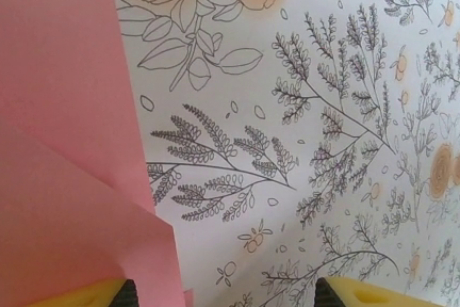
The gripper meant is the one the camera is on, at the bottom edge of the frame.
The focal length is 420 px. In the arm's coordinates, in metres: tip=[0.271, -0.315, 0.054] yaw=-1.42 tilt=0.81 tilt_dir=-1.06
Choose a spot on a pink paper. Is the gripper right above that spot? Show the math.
Pink paper: at (29, 44)
Spot straight below the gripper: (141, 250)
Error right in the image: about -0.023 m
Error up in the image: about 0.056 m
Image right, in the arm's axes = (cos(yaw), sin(yaw)) = (cos(-1.42), sin(-1.42)) = (0.150, -0.989)
Image up, in the arm's axes = (-sin(yaw), cos(yaw)) = (0.989, 0.150)
Move = error right * image right + error up * image up = -0.023 * (0.150, -0.989) + 0.056 * (0.989, 0.150) = (0.052, 0.031) m
Target = tip + move = (0.271, -0.315) + (0.052, 0.031) = (0.323, -0.284) m
Length of the move = sqrt(0.052^2 + 0.031^2) = 0.061 m
Lined up (within 0.02 m)? 0.061 >= 0.02, so no
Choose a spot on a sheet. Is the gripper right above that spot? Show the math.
Sheet: at (339, 49)
Spot straight below the gripper: (141, 250)
Error right in the image: about 0.105 m
Error up in the image: about 0.056 m
Image right, in the arm's axes = (cos(yaw), sin(yaw)) = (cos(-1.42), sin(-1.42)) = (0.150, -0.989)
Image up, in the arm's axes = (-sin(yaw), cos(yaw)) = (0.989, 0.150)
Move = error right * image right + error up * image up = 0.105 * (0.150, -0.989) + 0.056 * (0.989, 0.150) = (0.071, -0.095) m
Target = tip + move = (0.271, -0.315) + (0.071, -0.095) = (0.342, -0.410) m
Length of the move = sqrt(0.071^2 + (-0.095)^2) = 0.119 m
Lined up (within 0.02 m)? 0.119 >= 0.02, so no
